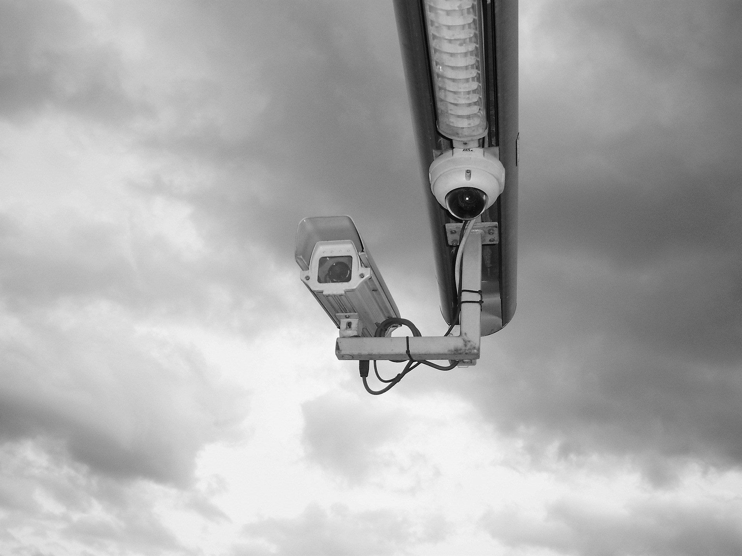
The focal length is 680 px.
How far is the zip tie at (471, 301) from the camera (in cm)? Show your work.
Edges: (460, 297), (482, 297)
Real span ≈ 10.5 cm
Span in pixels = 482 - 460 = 22 px
Distance from the camera = focal length * real span / span in pixels = 680 * 10.5 / 22 = 324.5 cm
